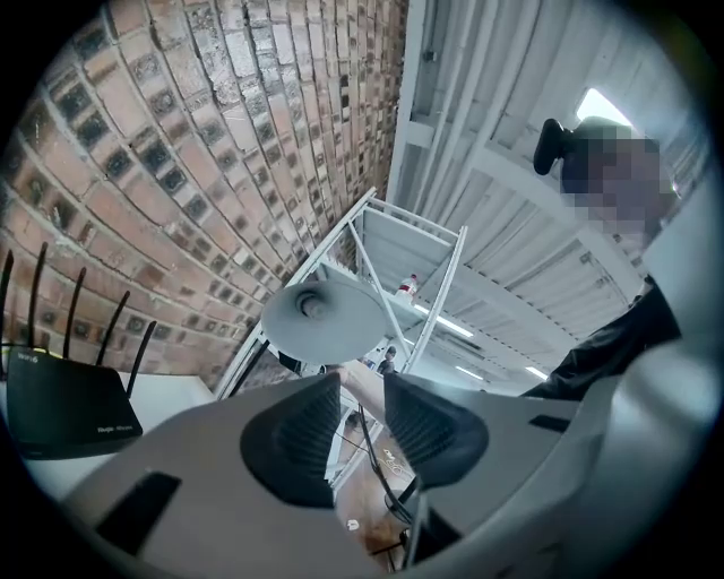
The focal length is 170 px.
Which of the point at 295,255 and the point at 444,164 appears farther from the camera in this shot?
the point at 444,164

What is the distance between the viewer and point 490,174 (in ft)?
3.285

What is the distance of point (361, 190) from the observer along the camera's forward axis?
0.987 metres

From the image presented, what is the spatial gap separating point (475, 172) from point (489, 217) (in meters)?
0.568

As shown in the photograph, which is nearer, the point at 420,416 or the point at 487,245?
the point at 420,416

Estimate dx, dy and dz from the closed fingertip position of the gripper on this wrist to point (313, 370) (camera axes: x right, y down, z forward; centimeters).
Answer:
(-9.9, 11.8, 20.6)

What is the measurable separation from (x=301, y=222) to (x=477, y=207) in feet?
6.411

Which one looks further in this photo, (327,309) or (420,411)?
(327,309)

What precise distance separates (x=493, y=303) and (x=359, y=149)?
2.768 metres

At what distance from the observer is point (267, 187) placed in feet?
1.439

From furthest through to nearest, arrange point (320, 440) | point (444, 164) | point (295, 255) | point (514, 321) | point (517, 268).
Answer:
point (514, 321) → point (517, 268) → point (444, 164) → point (295, 255) → point (320, 440)

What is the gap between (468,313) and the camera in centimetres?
341.8

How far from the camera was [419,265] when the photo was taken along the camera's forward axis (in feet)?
3.828

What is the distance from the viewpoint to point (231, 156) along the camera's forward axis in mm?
293

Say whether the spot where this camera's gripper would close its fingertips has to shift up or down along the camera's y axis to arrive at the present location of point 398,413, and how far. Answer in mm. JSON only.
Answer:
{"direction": "down", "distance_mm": 29}

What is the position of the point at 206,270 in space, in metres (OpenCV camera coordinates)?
(-0.426, -0.039, 0.383)

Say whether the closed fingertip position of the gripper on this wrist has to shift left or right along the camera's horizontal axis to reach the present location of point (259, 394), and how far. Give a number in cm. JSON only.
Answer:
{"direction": "left", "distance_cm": 5.6}

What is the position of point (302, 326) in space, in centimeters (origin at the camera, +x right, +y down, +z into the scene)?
(-8.9, 6.5, 25.5)

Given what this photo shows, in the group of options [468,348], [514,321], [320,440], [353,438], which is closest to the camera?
[320,440]

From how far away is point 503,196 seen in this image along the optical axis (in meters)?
1.336

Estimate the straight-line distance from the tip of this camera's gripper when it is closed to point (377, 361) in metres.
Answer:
1.132

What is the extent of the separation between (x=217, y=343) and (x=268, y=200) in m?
0.547

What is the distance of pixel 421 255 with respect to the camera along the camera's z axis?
1.065 meters

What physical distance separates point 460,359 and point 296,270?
5.476m

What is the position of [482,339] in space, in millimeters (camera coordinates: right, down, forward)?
(3155, 1418, 3739)

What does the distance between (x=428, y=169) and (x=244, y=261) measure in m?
1.499

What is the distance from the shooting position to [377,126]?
73.0 cm
